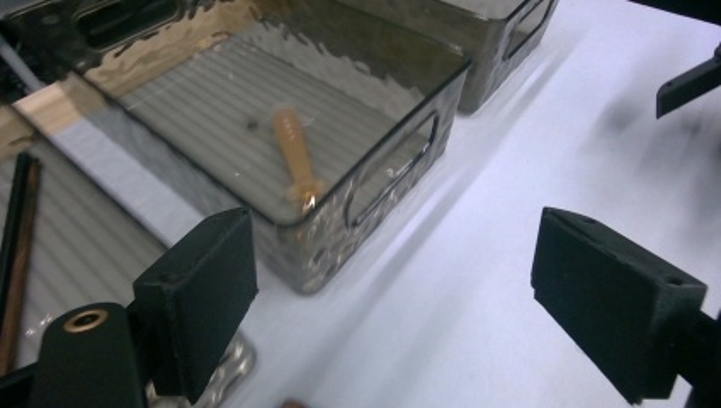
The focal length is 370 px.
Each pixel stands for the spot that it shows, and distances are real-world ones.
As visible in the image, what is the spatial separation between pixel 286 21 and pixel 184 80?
4.02 inches

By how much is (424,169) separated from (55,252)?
0.23m

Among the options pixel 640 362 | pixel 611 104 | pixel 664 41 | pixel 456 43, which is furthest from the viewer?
pixel 664 41

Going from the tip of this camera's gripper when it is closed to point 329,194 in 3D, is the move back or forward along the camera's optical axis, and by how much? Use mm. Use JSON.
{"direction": "forward", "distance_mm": 41}

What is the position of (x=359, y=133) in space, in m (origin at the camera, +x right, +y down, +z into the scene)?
(-0.001, -0.054, 0.281)

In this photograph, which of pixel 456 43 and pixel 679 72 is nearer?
pixel 456 43

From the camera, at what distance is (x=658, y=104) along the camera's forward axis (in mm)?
249

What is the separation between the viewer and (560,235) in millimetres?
84

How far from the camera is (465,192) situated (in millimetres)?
252

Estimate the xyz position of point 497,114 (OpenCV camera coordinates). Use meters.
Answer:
(0.111, -0.072, 0.298)

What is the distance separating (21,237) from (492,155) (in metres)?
0.31

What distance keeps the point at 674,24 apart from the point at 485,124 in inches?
10.53

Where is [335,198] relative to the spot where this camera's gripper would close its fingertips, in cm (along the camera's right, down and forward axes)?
(-2.0, -1.0, 4.4)

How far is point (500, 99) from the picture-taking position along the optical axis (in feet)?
1.02

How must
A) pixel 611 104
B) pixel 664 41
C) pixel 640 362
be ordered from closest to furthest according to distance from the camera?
1. pixel 640 362
2. pixel 611 104
3. pixel 664 41

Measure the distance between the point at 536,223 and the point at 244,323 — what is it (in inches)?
7.43

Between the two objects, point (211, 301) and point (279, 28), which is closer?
point (211, 301)

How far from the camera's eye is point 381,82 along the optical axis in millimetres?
273

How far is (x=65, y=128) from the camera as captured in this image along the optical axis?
0.28 meters

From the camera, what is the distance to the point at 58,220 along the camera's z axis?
0.761 ft

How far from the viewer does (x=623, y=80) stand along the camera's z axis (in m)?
0.33

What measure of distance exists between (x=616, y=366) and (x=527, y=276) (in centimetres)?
15.5

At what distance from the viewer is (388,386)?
0.18 meters

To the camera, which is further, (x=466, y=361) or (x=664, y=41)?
(x=664, y=41)

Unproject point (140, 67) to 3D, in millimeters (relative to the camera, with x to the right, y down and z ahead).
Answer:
(-188, -117, 312)

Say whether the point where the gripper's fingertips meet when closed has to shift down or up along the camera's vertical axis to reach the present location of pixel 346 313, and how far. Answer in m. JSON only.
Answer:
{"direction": "down", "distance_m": 0.053}

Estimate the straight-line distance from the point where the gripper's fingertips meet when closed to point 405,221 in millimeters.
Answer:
126
